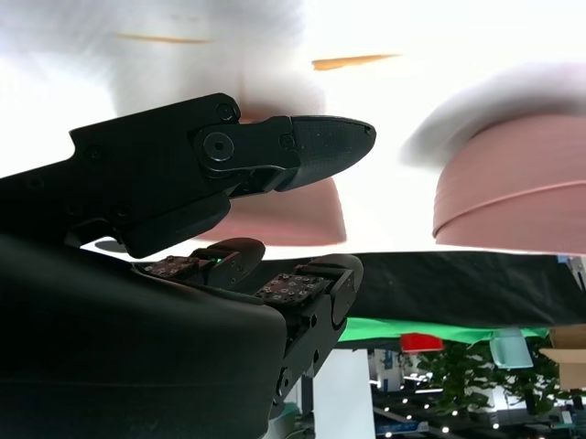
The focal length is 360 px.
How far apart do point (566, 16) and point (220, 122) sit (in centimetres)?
16.7

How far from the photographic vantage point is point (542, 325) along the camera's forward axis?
0.806 m

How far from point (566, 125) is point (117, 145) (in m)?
0.233

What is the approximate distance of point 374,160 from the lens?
0.908ft

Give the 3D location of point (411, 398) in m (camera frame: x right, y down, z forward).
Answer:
(1.527, 2.326, 4.721)

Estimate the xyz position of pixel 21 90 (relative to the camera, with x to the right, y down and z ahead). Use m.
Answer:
(-0.135, -0.065, 0.176)

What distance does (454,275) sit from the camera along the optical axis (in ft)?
2.616

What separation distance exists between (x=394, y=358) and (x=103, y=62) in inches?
212.10

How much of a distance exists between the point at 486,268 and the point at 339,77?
0.758m

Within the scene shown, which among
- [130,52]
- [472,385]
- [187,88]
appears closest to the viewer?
[130,52]

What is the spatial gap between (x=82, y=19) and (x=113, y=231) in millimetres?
110

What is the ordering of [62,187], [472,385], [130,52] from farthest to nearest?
[472,385]
[130,52]
[62,187]

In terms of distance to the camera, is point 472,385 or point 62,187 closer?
point 62,187

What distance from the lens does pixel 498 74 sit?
0.194 metres

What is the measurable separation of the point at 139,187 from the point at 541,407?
3452 millimetres

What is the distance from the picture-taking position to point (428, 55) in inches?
6.94

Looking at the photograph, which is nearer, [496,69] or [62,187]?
[62,187]

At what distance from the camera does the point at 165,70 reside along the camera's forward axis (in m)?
0.172

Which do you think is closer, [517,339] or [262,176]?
[262,176]

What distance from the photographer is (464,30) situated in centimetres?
16.3

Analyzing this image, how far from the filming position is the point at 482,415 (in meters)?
3.858

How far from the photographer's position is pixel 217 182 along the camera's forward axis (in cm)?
9.3

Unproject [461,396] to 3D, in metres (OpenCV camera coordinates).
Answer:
(1.263, 1.335, 2.730)
